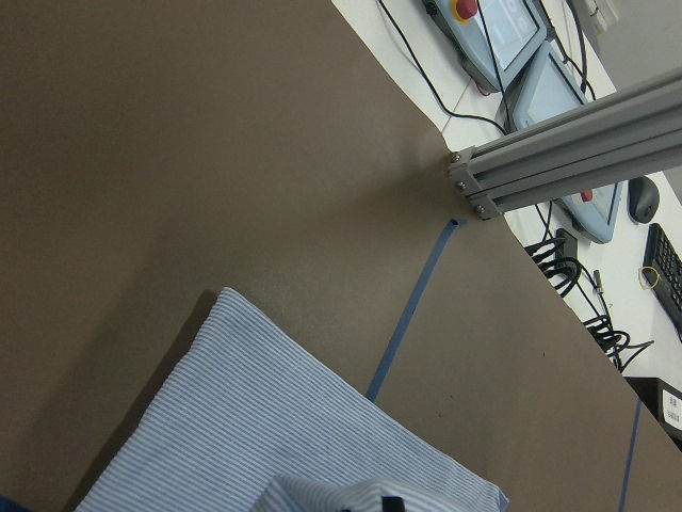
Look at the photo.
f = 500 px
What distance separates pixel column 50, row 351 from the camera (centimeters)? About 24.5 centimeters.
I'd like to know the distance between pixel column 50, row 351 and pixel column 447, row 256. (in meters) About 0.319 meters.
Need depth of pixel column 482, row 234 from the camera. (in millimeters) About 489 millimeters.
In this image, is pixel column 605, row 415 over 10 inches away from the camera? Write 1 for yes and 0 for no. 1
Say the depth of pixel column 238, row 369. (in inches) About 11.7 inches.
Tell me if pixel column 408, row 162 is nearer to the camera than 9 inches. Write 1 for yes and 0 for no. 0
